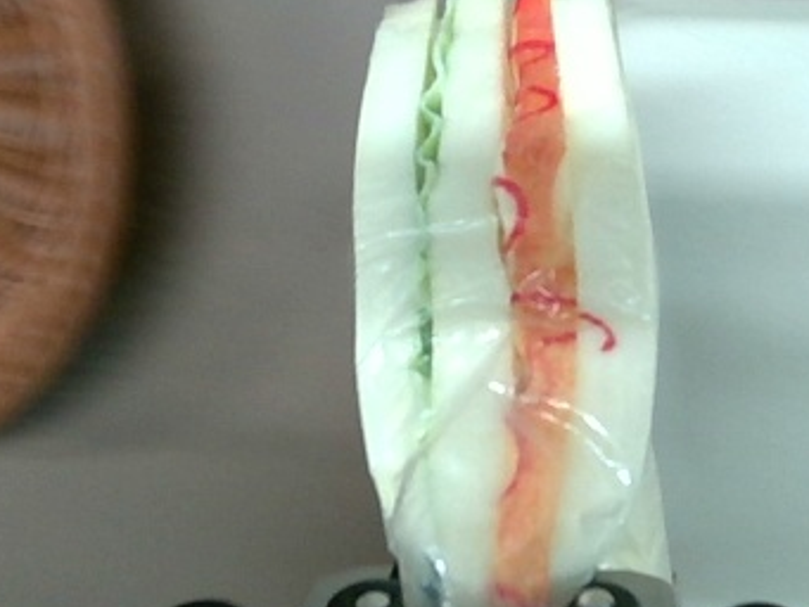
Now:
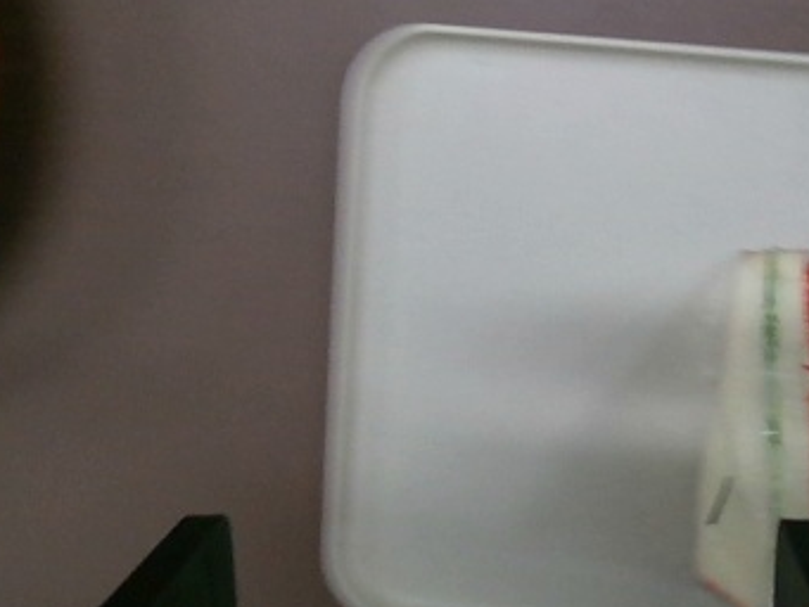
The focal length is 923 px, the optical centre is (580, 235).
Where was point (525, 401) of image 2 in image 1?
[750, 399]
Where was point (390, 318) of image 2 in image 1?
hidden
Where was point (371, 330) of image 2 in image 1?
hidden
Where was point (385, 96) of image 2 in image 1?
hidden
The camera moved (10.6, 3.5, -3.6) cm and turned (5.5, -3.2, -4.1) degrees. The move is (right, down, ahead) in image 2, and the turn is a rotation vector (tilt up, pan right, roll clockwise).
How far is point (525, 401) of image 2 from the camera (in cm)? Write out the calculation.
Same point in image 1: (750, 399)
Lens distortion: small
Corrected for the turn = (750, 399) rotated by (-5.5, 3.2, 4.1) degrees = (793, 509)
Parallax in x = 793 - 525 = 268 px
Pixels from centre = 793 - 580 = 213 px
Depth = (focal length × move right - pixels from centre × move ahead) / parallax = (923 × 10.6 - 213 × (-3.6)) / 268 = (9783.8 - (-766.8)) / 268 = 10550.6 / 268 = 39.4 cm
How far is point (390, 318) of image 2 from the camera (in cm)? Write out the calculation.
Same point in image 1: hidden, so can't triangulate
Depth by eye ≈ 39.5 cm
